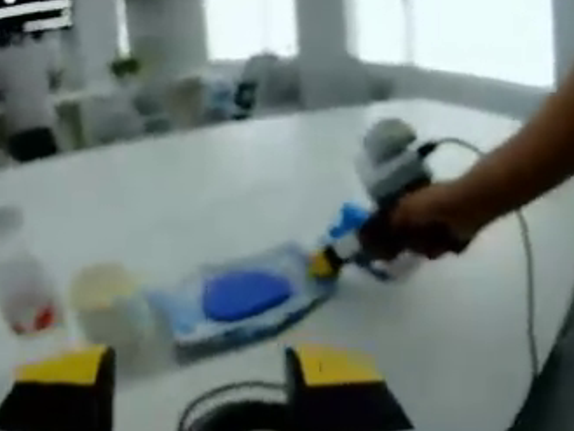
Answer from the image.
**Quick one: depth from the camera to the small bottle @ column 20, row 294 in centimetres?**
22.5

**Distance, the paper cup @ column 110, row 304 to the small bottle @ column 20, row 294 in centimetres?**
7.6

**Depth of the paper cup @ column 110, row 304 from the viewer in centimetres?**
27.3

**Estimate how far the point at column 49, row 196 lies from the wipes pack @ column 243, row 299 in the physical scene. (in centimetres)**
55.7

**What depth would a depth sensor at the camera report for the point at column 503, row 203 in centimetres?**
28.9

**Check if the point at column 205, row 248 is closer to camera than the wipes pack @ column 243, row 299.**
No.

